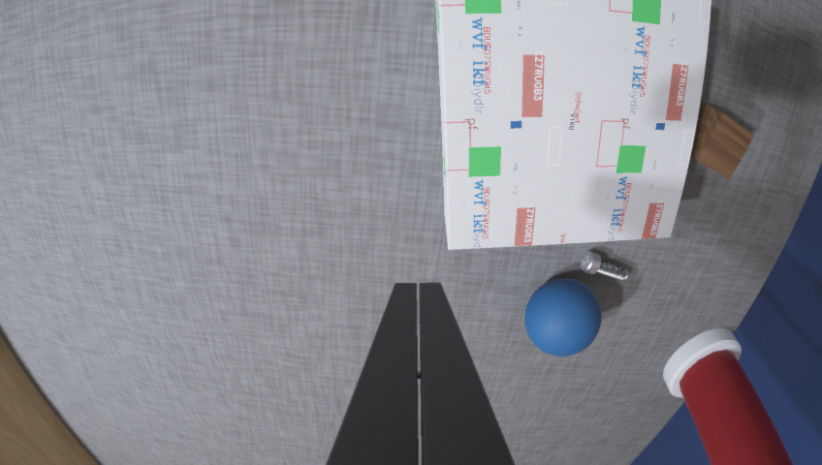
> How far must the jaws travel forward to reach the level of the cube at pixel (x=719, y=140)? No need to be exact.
About 0.12m, forward only.
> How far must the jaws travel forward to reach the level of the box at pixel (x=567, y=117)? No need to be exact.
About 0.11m, forward only.
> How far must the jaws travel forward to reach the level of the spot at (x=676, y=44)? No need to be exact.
About 0.11m, forward only.
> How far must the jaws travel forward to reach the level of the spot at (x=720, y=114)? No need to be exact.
About 0.12m, forward only.
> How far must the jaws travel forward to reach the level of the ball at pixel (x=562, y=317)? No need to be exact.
About 0.10m, forward only.
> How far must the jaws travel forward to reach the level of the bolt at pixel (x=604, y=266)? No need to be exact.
About 0.14m, forward only.
